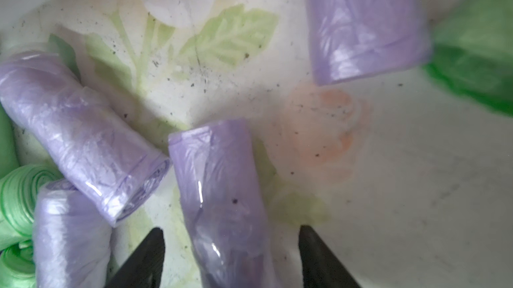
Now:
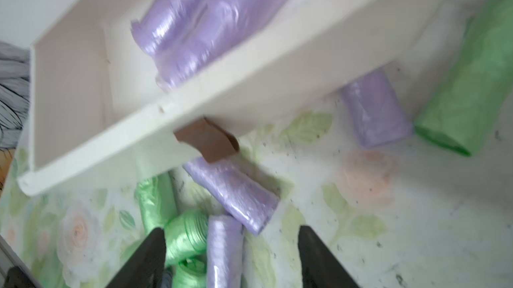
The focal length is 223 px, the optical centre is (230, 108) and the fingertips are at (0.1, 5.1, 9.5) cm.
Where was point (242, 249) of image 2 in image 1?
[110, 230]
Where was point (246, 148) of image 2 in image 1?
[126, 68]
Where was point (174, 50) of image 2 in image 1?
out of view
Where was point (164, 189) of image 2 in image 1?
out of view
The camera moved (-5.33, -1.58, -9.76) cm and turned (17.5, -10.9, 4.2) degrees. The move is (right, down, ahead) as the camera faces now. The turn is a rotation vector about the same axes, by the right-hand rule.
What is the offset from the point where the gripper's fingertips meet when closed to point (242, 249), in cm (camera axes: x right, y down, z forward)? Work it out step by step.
Match in image 1: (110, 230)
Lens distortion: small
Without the rotation = (110, 230) rotated by (-17.5, 10.9, -4.2) degrees = (151, 332)
Disparity in x = 151 − 242 = -91 px
Pixels from centre = 151 − 230 = -79 px
Depth = (focal length × move right − pixels from centre × move ahead) / disparity = (223 × (-5.33) − (-79) × (-9.76)) / (-91) = (-1188.59 − 771.04) / (-91) = -1959.63 / (-91) = 21.5 cm
Right of the camera ≈ 1.2 cm
Down from the camera ≈ 12.7 cm
From the fingertips = (right, down, depth) − fingertips = (1.2, 12.7, 21.5) − (0.1, 5.1, 9.5) = (1.1, 7.6, 12.0) cm
Between the fingers? no
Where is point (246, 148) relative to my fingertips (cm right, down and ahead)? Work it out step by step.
Match in image 1: (126, 68)
Lens distortion: small
Without the rotation = (126, 68) rotated by (-17.5, 10.9, -4.2) degrees = (174, 143)
Disparity in x = 174 − 246 = -72 px
Pixels from centre = 174 − 230 = -56 px
Depth = (focal length × move right − pixels from centre × move ahead) / disparity = (223 × (-5.33) − (-56) × (-9.76)) / (-72) = (-1188.59 − 546.56) / (-72) = -1735.15 / (-72) = 24.1 cm
Right of the camera ≈ 1.7 cm
Down from the camera ≈ 4.0 cm
From the fingertips = (right, down, depth) − fingertips = (1.7, 4.0, 24.1) − (0.1, 5.1, 9.5) = (1.6, -1.1, 14.6) cm
Between the fingers? no
